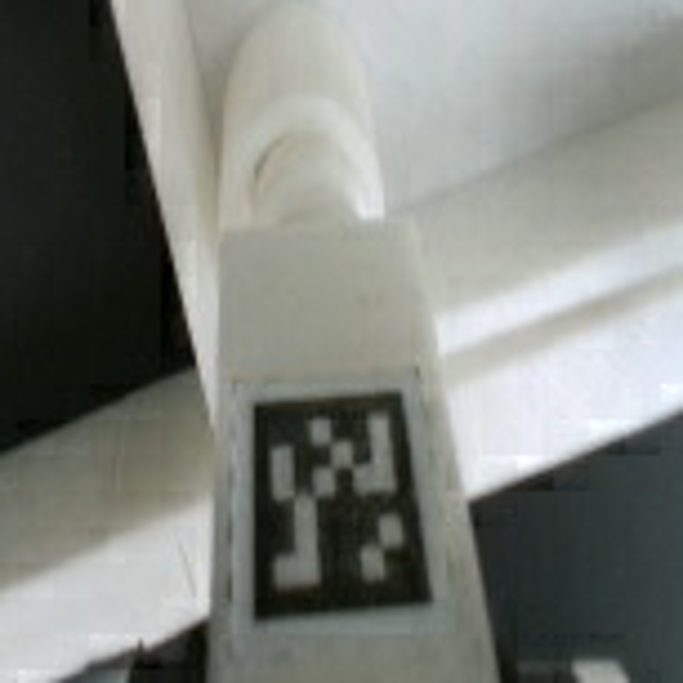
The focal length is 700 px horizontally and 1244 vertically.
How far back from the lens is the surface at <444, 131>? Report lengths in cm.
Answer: 16.8 cm.
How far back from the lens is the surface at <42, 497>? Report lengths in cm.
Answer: 17.8 cm.
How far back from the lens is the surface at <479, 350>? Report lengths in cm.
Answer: 15.8 cm.
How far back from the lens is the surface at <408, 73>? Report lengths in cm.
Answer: 16.2 cm.
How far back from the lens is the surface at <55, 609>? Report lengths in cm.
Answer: 17.0 cm.
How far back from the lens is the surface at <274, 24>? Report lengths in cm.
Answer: 15.2 cm.
